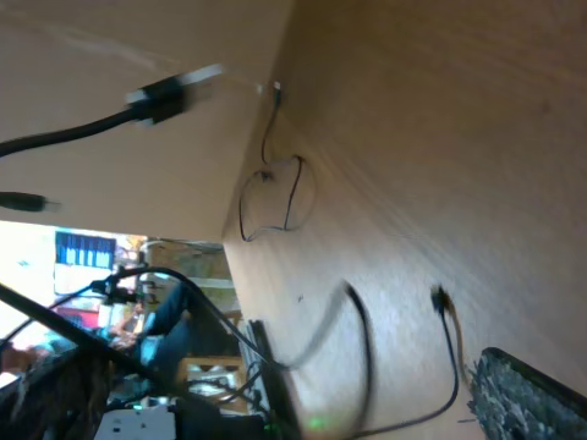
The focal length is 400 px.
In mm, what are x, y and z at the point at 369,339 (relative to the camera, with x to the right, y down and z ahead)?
(82, 127, 423)

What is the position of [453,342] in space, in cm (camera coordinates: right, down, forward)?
(13.2, 10.2, 32.7)

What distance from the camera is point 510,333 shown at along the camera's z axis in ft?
0.925

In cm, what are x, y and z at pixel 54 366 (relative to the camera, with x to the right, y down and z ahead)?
(-4.6, 2.8, 7.7)

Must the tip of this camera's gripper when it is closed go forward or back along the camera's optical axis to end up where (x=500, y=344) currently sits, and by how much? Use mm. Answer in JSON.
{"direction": "forward", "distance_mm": 193}

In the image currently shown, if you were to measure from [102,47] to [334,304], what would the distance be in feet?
2.061

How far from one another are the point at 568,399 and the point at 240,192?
0.875 metres

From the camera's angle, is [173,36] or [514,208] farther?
[173,36]

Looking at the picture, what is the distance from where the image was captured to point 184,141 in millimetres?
859

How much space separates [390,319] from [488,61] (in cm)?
25.3

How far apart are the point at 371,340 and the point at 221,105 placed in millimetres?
610

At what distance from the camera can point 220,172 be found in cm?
92.1

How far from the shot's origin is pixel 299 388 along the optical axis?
54.7 cm

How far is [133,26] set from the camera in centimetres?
72.4

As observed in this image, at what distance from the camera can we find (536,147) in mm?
284

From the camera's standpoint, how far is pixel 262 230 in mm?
757

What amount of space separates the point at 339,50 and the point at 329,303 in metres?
0.363

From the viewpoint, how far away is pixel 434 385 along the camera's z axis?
1.104ft

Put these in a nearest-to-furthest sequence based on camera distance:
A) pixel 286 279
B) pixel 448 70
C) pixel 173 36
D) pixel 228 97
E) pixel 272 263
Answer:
pixel 448 70 → pixel 286 279 → pixel 272 263 → pixel 173 36 → pixel 228 97

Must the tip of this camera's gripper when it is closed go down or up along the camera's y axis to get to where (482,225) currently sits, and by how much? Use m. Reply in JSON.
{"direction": "up", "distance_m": 0.030}

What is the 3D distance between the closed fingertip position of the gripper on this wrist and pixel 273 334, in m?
0.579

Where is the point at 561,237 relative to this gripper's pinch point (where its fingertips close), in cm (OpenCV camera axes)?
(17.8, -2.3, 16.5)

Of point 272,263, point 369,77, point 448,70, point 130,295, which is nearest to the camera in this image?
point 448,70

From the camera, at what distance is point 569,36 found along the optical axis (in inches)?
10.78

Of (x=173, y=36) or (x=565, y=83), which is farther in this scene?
(x=173, y=36)

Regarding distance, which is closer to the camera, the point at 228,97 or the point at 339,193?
the point at 339,193

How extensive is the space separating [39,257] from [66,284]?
260 mm
